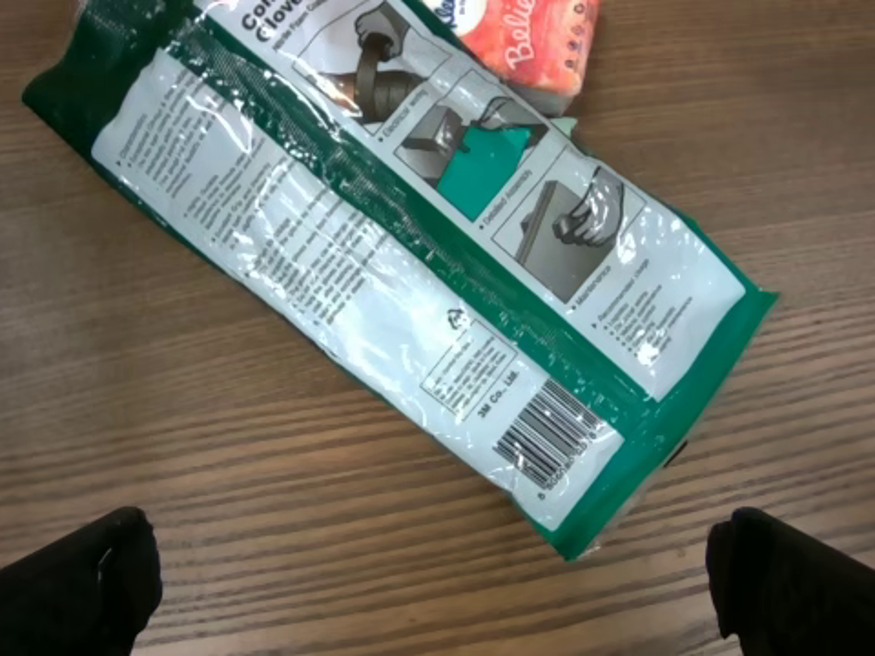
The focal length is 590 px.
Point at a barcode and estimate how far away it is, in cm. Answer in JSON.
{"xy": [553, 430], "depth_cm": 23.1}
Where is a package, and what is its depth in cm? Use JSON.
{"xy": [533, 307], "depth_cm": 22.5}
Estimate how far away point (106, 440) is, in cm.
24.0
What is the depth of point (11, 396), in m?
0.236
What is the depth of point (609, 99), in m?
0.279
